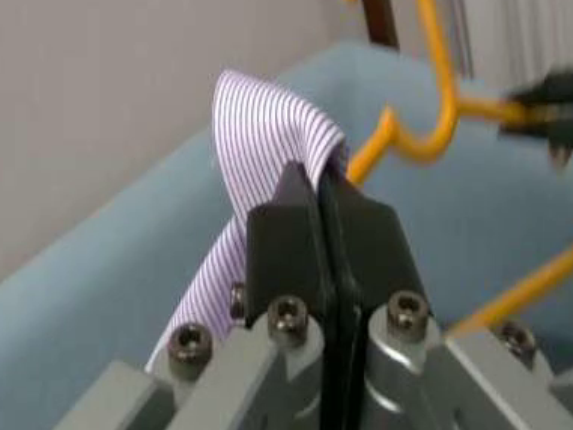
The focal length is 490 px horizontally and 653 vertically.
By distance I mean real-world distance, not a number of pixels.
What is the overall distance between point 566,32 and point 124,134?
83.2 cm

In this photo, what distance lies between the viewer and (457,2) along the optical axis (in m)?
1.053

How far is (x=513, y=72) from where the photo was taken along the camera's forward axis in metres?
1.022

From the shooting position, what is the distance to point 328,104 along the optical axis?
29.10 inches

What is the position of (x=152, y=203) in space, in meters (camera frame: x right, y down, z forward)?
(-0.169, -0.011, 0.605)

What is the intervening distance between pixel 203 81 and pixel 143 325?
30.6cm

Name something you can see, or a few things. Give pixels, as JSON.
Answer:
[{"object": "shirt", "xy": [265, 125]}]

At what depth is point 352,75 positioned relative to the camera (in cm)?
74.4

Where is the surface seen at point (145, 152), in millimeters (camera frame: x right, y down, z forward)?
(-206, -68, 696)

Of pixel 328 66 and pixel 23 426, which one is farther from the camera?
pixel 328 66

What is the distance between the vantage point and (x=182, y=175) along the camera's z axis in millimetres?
629

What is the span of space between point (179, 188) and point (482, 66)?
0.738 m

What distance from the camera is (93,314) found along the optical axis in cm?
55.2

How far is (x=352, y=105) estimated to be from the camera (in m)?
0.746

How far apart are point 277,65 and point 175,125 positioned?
21.1 cm

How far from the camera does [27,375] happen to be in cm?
51.4
